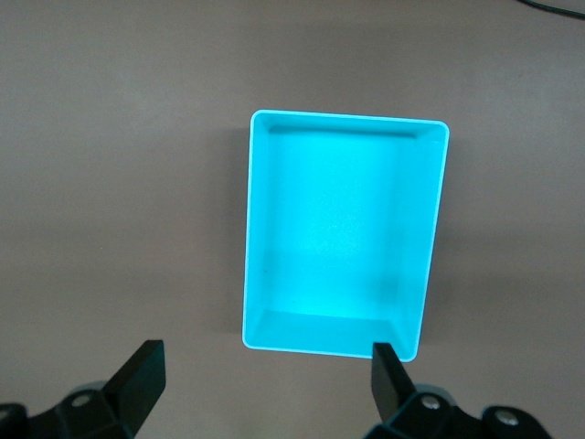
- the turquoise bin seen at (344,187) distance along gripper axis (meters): 0.386
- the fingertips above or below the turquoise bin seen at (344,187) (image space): below
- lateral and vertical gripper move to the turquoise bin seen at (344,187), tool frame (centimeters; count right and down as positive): (9.0, -6.7)
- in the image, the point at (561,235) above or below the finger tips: above
